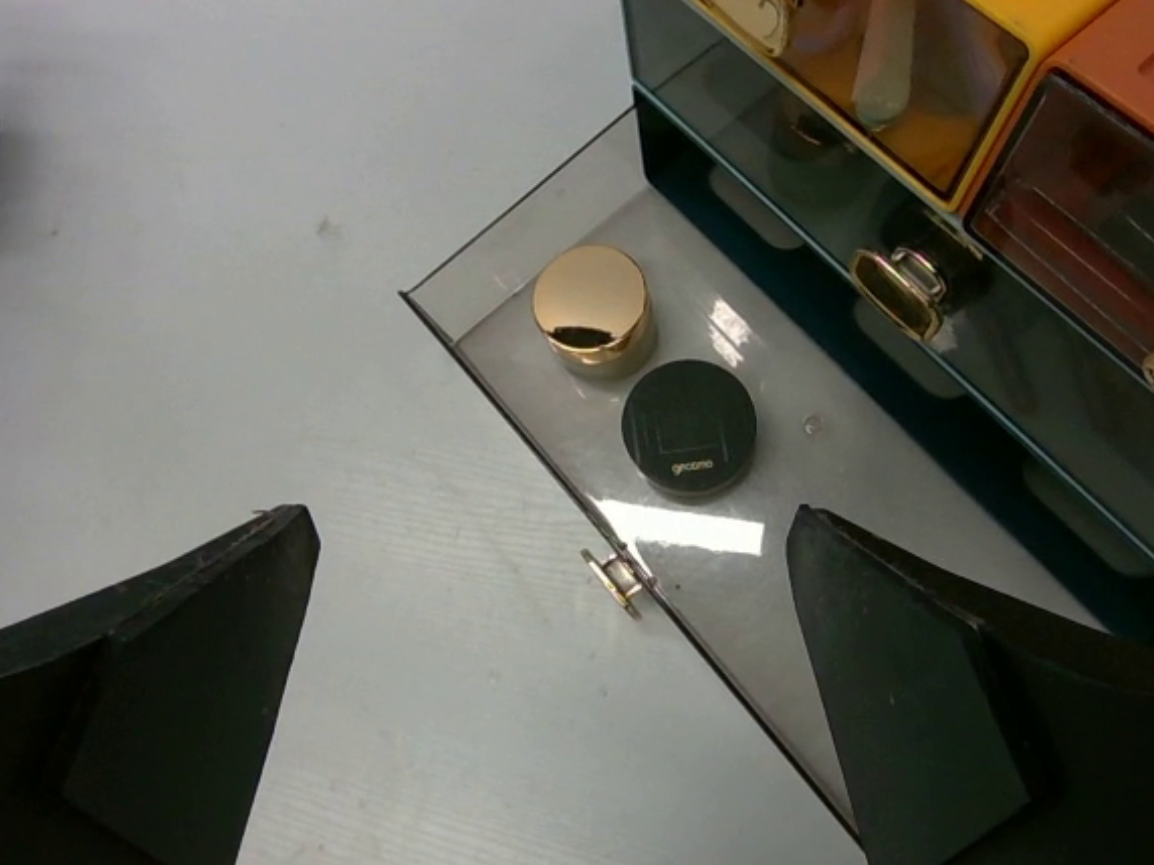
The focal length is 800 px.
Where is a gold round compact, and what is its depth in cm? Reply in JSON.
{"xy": [590, 295], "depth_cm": 37.4}
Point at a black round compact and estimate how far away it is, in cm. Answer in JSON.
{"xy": [688, 424], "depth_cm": 36.7}
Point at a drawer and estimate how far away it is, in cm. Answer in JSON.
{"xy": [912, 37], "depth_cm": 20.6}
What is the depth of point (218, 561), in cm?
11.2
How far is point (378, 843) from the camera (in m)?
0.367
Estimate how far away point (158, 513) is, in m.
0.436
